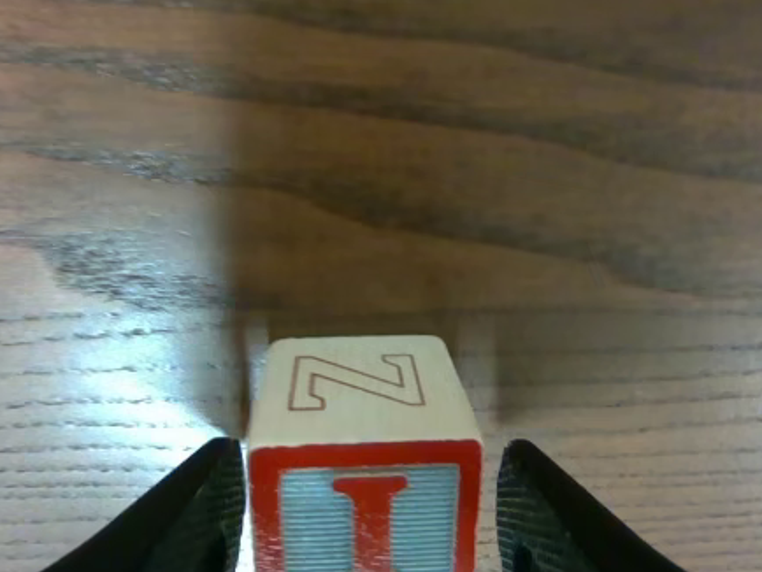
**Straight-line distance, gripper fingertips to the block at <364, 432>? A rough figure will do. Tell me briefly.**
Measured at the fingertips, my distance to the block at <364, 432> is 3 cm.

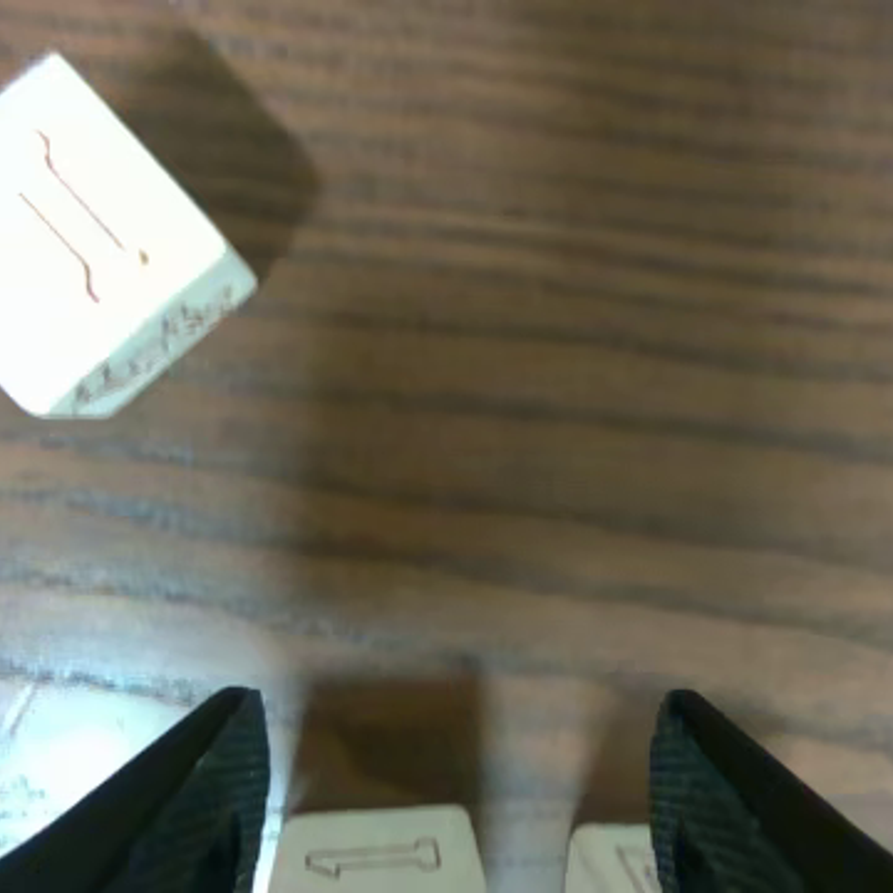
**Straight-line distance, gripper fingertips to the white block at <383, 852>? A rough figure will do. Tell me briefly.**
Measured at the fingertips, my distance to the white block at <383, 852> is 3 cm.

